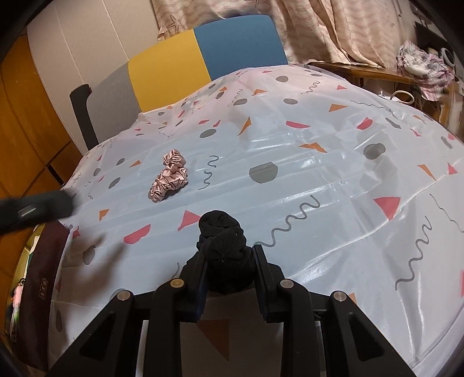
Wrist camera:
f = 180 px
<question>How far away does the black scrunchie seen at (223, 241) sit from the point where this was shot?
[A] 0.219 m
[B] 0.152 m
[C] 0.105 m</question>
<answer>C</answer>
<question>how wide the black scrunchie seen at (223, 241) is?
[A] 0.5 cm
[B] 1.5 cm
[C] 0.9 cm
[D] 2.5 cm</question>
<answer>D</answer>
